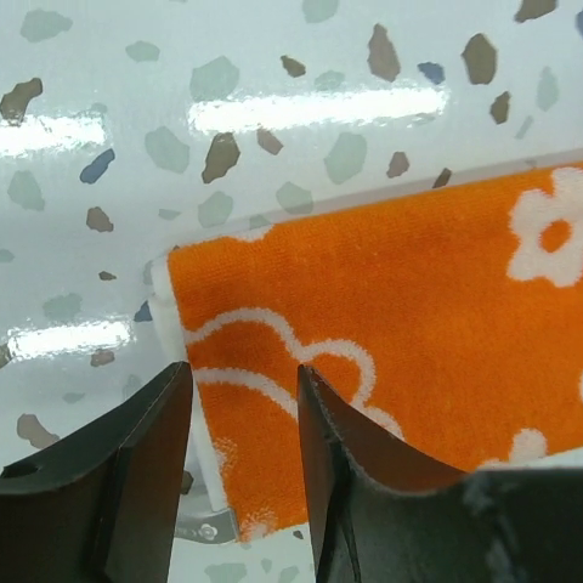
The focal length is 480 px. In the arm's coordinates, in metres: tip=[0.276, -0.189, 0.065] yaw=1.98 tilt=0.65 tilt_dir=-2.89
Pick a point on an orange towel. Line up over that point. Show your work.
Orange towel: at (475, 315)
Spot straight below the gripper: (235, 339)
Offset right in the image ~ 0.098 m
Offset up in the image ~ 0.008 m
Image right, in the arm's axes = (cos(yaw), sin(yaw)) = (cos(1.98), sin(1.98)) = (-0.398, 0.917)
Image up, in the arm's axes = (-sin(yaw), cos(yaw)) = (-0.917, -0.398)
Move = offset right * image right + offset up * image up = 0.098 * (-0.398, 0.917) + 0.008 * (-0.917, -0.398) = (-0.046, 0.087) m
Target = tip + move = (0.276, -0.189) + (-0.046, 0.087) = (0.230, -0.102) m
Distance to move = sqrt((-0.046)**2 + 0.087**2) = 0.098 m
Already lined up (within 0.02 m)? 0.098 >= 0.02, so no
